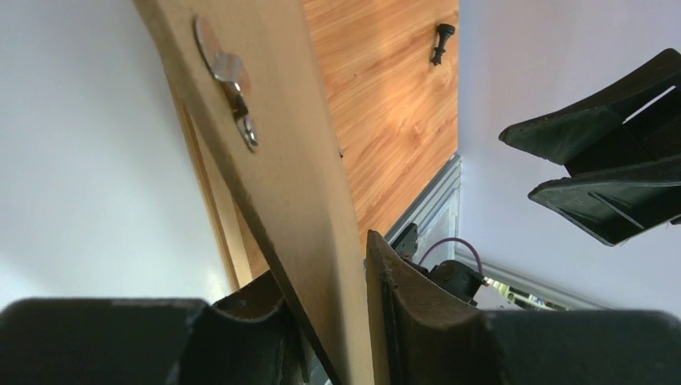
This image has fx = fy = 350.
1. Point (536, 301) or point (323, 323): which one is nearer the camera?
Point (323, 323).
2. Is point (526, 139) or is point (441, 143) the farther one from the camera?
Point (441, 143).
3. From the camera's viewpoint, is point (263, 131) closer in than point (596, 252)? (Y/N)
Y.
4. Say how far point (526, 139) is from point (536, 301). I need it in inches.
27.3 inches.
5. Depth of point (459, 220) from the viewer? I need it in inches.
33.5 inches.
